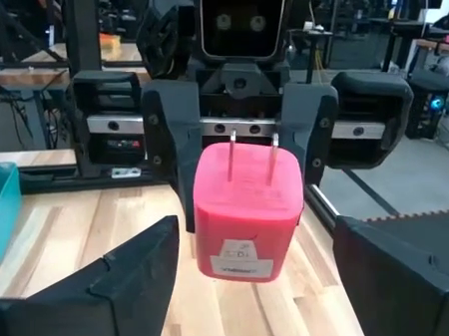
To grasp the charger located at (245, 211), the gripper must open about 32 millimetres.
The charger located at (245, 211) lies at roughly 95 millimetres from the camera.
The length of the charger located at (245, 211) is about 48 millimetres.
